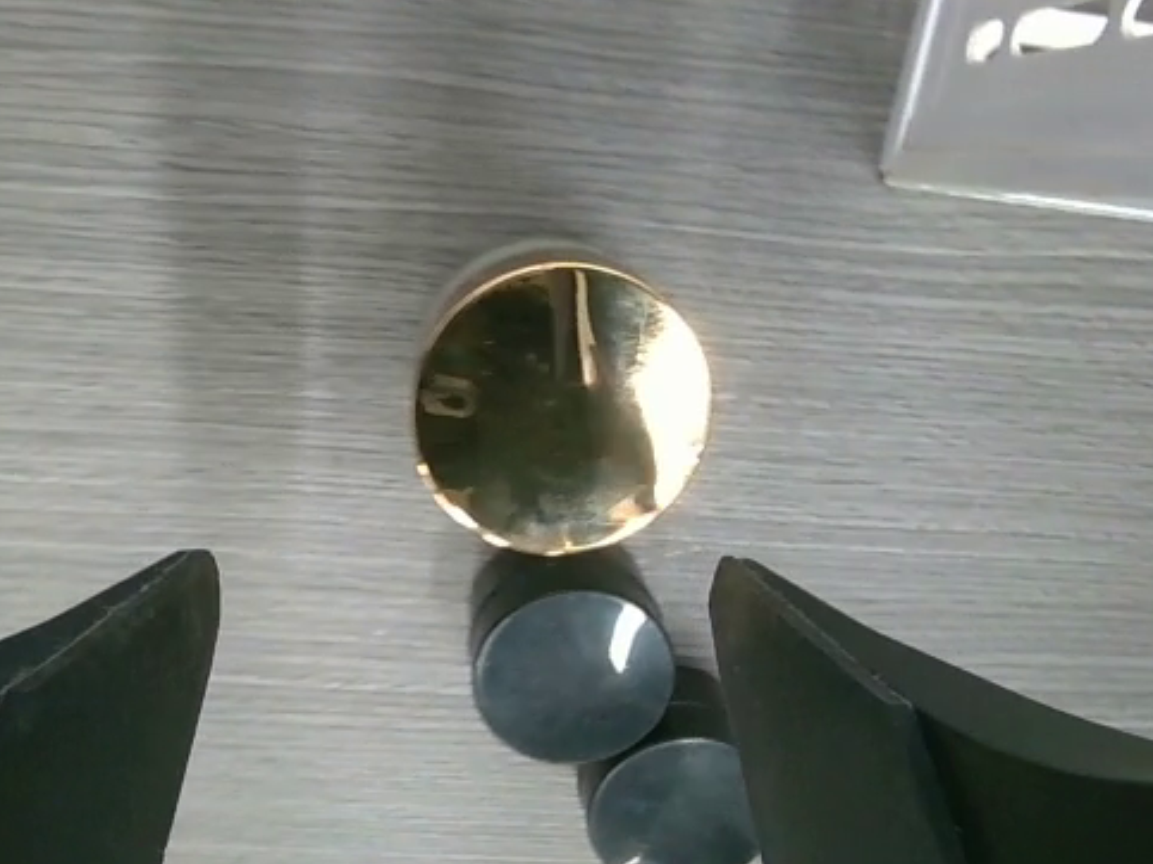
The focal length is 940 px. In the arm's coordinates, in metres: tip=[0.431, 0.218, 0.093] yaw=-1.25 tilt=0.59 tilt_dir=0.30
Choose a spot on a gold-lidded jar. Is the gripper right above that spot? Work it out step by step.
Gold-lidded jar: at (564, 380)
Going straight down, the gripper lands at: (459, 523)
Gap right in the image ≈ 0.019 m
Gap up in the image ≈ 0.026 m
Image right, in the arm's axes = (cos(yaw), sin(yaw)) = (cos(-1.25), sin(-1.25)) = (0.315, -0.949)
Image up, in the arm's axes = (-sin(yaw), cos(yaw)) = (0.949, 0.315)
Move = gap right · image right + gap up · image up = 0.019 · (0.315, -0.949) + 0.026 · (0.949, 0.315) = (0.031, -0.010) m
Goal = tip + move = (0.431, 0.218) + (0.031, -0.010) = (0.462, 0.208) m
Distance to move = √(0.031² + (-0.010)²) = 0.033 m
Lined up (within 0.02 m)? 0.033 ≥ 0.02, so no
